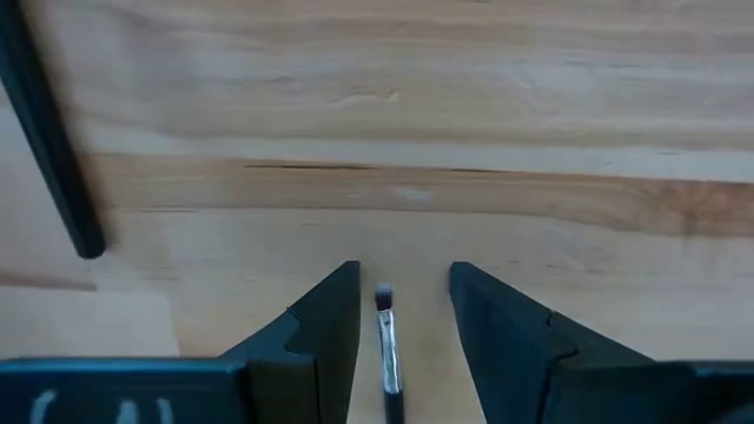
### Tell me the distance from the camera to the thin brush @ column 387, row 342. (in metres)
0.118 m

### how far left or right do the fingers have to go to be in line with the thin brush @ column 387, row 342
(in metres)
left: 0.008 m

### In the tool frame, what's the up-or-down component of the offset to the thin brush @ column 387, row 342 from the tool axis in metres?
down: 0.021 m

